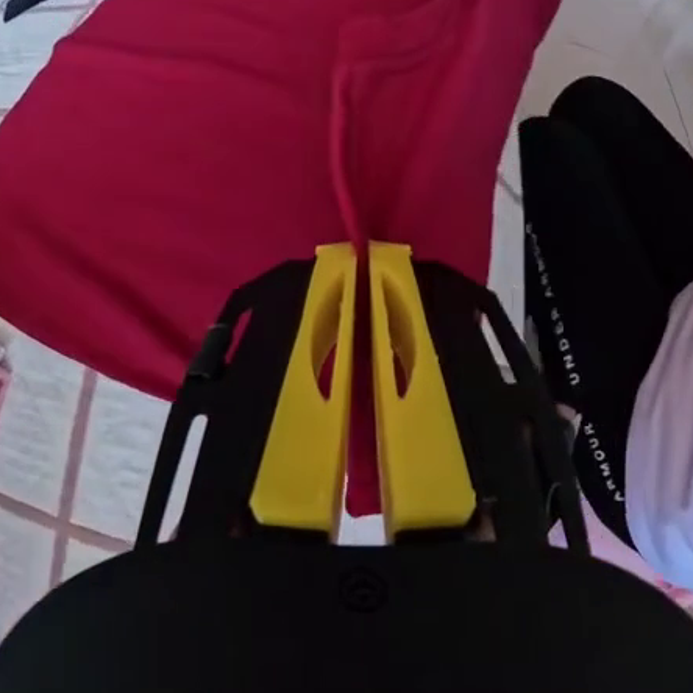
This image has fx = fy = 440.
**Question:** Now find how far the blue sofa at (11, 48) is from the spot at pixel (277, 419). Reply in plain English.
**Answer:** I can't answer that: there isn't a blue sofa in the photo.

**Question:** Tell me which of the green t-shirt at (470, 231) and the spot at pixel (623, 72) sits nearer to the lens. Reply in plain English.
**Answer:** I don't see a green t-shirt.

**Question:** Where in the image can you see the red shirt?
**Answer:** (214, 114)

